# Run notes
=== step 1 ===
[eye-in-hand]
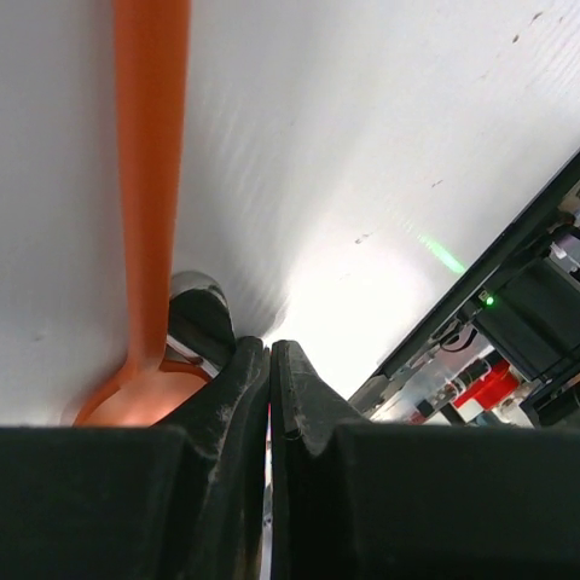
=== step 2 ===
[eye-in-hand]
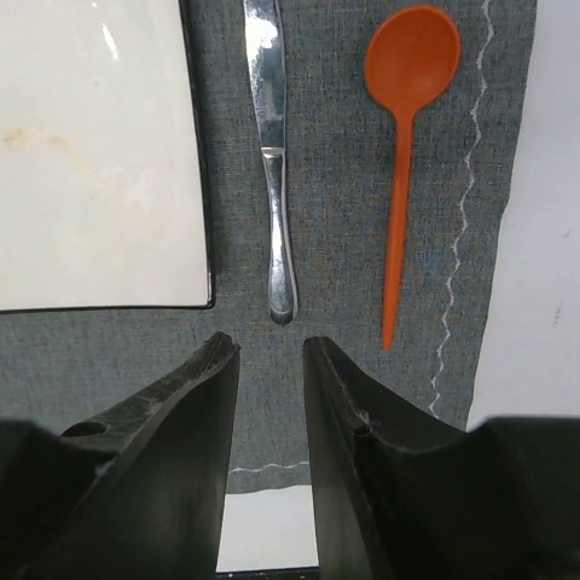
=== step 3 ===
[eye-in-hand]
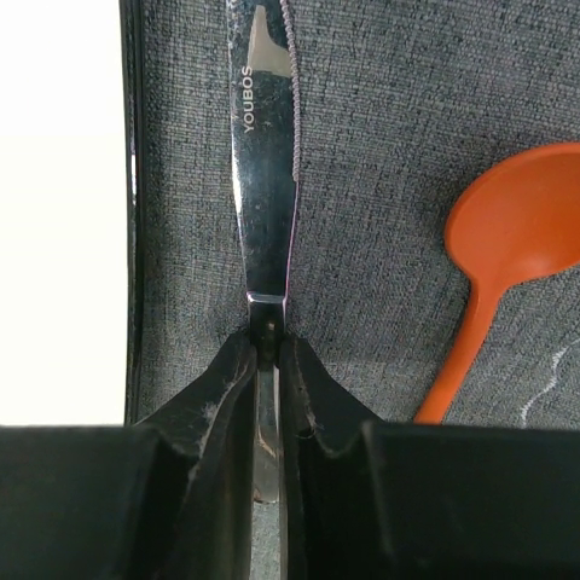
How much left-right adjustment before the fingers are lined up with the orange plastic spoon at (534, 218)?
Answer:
Probably 2.5 in right.
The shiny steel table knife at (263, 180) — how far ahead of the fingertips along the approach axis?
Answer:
0.6 in forward.
